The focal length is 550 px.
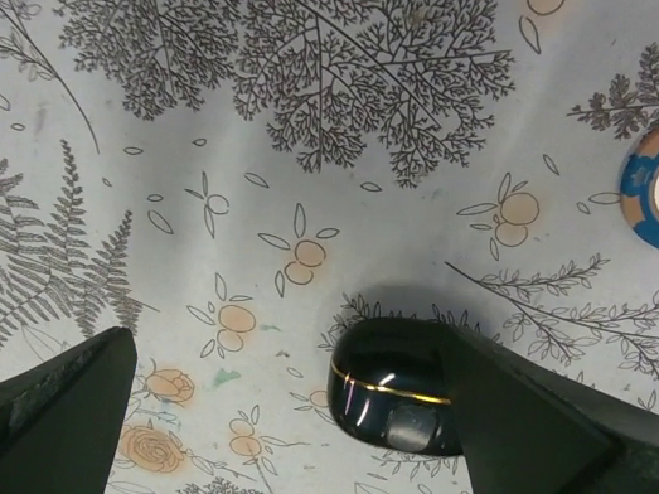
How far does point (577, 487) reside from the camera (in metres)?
0.08

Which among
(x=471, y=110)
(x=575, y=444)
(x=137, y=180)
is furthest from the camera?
(x=137, y=180)

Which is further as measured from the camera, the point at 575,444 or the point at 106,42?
the point at 106,42

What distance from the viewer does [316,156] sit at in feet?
0.50

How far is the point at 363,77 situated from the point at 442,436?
0.10 metres

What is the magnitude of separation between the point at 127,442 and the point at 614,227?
0.639ft

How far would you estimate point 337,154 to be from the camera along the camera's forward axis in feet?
0.50

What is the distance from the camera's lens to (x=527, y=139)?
5.70 inches

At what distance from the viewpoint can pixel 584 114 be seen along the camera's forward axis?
0.461 ft

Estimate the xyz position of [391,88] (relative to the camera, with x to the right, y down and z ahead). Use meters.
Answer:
(0.015, -0.040, 0.143)

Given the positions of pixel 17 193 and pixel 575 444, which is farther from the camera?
pixel 17 193

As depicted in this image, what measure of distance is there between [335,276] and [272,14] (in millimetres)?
76

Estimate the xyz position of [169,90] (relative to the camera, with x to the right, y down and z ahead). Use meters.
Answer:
(-0.045, -0.043, 0.150)

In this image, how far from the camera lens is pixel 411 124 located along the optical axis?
0.15 metres

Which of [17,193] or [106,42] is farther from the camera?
[17,193]

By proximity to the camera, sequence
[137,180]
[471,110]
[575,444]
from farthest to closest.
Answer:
[137,180], [471,110], [575,444]

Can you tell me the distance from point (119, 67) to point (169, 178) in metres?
0.03

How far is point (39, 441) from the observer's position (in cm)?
9.0

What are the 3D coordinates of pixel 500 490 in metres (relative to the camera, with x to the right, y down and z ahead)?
(0.034, 0.049, 0.110)

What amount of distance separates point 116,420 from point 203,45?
9.9 cm

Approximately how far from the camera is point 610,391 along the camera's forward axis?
17.7 cm

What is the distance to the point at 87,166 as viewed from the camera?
0.536 feet

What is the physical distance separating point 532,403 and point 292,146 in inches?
3.60
